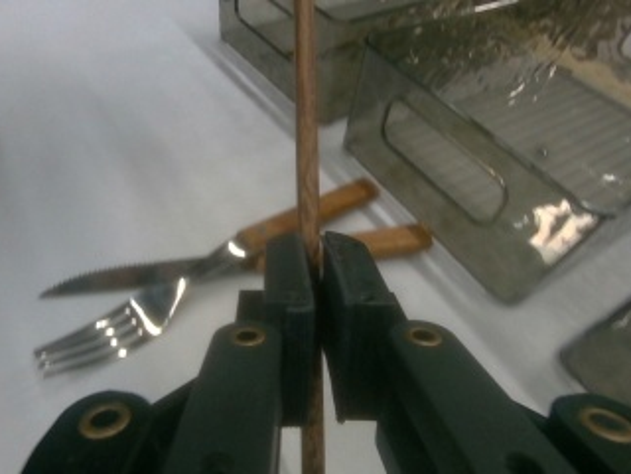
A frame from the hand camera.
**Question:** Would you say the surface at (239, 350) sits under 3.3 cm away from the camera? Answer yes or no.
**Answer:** No.

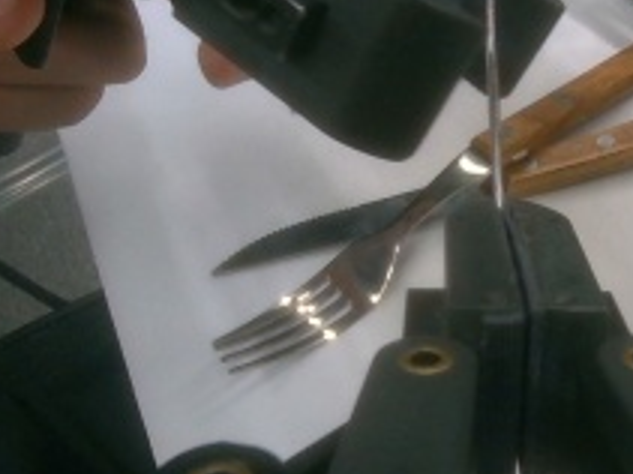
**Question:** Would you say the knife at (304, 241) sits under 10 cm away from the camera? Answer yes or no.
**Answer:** No.

